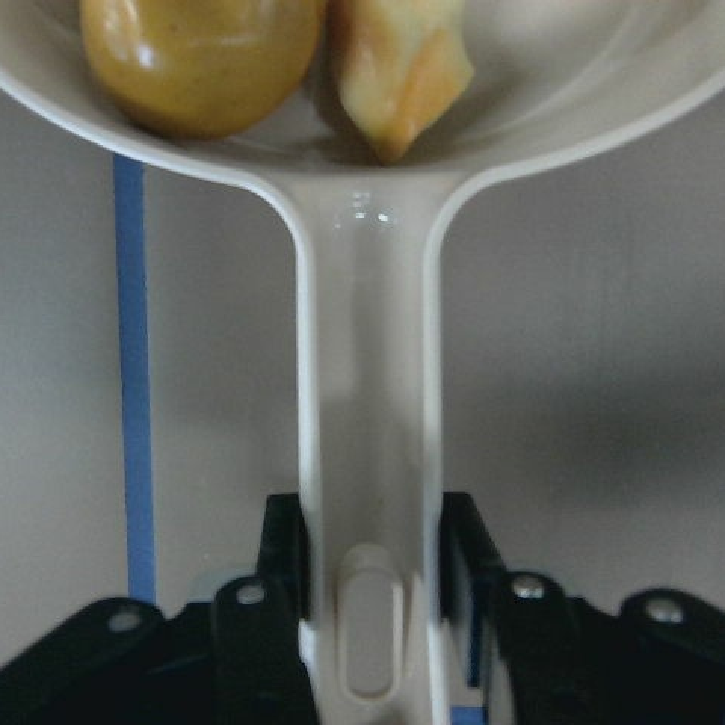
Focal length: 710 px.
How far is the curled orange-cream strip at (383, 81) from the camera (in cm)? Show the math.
Real size ≈ 3.6 cm
Edge pixels: (336, 81), (470, 81)
Size in the image = 470 − 336 = 134 px
Distance from the camera = focal length × real size / size in the image = 710 × 3.6 / 134 = 19.1 cm
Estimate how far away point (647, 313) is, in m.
0.235
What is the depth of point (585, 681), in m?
0.081
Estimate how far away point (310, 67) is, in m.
0.199
